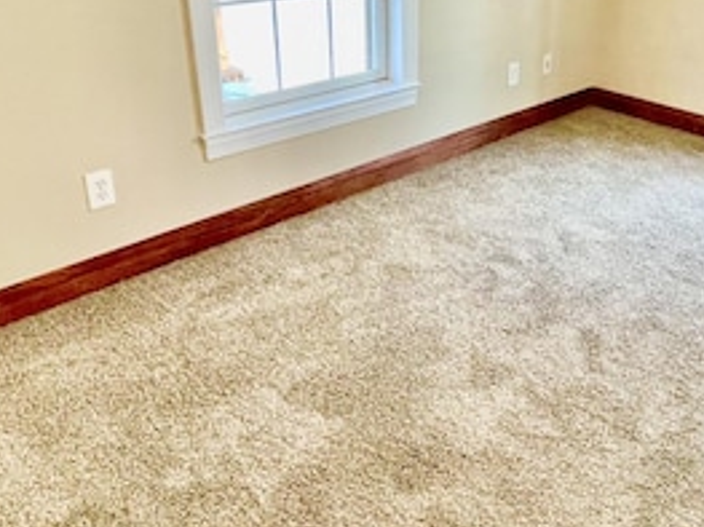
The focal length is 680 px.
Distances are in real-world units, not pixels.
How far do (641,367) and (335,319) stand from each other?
0.91 metres

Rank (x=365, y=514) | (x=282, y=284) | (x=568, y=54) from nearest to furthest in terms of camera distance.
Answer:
(x=365, y=514), (x=282, y=284), (x=568, y=54)

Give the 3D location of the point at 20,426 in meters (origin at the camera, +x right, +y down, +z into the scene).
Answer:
(-0.75, 0.36, 1.88)

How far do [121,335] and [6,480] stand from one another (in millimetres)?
508

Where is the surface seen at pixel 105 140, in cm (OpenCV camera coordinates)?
(-71, -40, 220)

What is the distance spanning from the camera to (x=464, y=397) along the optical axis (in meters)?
1.82

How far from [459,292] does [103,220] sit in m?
1.14

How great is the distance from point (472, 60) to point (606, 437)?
1.93 metres

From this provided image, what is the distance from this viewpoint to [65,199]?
2.20 m

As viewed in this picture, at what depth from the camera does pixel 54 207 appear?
219 cm

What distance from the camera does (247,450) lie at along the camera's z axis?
174 centimetres

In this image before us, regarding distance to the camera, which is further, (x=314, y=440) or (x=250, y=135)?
(x=250, y=135)

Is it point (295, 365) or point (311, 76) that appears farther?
point (311, 76)

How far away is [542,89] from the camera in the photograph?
342 cm

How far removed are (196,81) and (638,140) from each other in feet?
7.29

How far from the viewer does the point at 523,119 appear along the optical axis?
3.40m

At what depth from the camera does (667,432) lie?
1.65m

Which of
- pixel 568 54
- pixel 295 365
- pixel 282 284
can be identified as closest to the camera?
pixel 295 365

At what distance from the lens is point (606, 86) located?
12.1 feet

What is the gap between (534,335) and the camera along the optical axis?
6.58 feet

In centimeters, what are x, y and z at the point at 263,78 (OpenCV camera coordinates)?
(-30, -69, 251)

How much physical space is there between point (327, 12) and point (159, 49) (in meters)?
0.68

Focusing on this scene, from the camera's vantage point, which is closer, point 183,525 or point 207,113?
point 183,525
